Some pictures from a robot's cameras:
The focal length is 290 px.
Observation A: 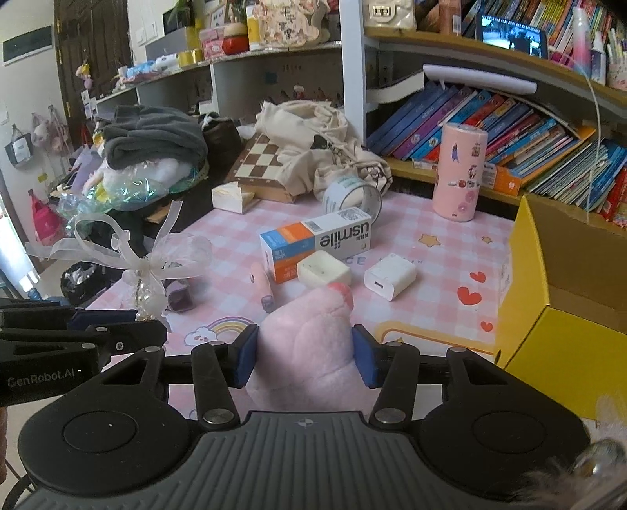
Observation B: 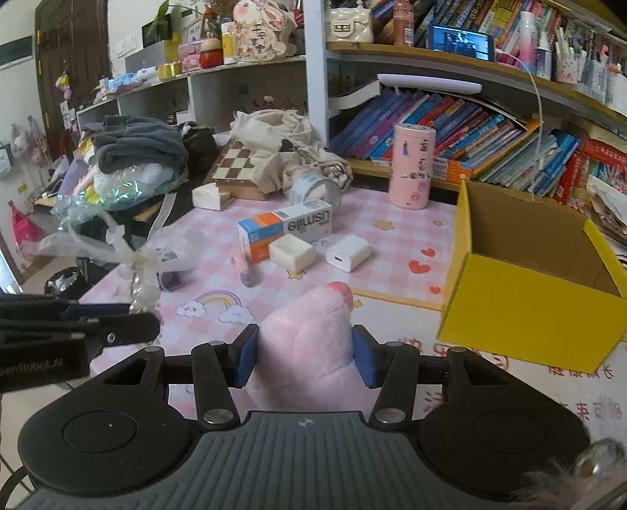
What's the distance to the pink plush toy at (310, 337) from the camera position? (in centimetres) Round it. 13 centimetres.
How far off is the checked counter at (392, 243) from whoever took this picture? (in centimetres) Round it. 47 centimetres.
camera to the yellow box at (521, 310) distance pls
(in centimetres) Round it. 22 centimetres.
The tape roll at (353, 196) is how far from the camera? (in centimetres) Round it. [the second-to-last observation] 42 centimetres.
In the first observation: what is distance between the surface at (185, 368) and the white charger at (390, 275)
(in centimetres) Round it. 29 centimetres.
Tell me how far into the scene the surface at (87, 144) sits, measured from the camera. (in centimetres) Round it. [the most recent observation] 68 centimetres.
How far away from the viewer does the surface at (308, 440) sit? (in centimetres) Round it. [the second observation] 5 centimetres.
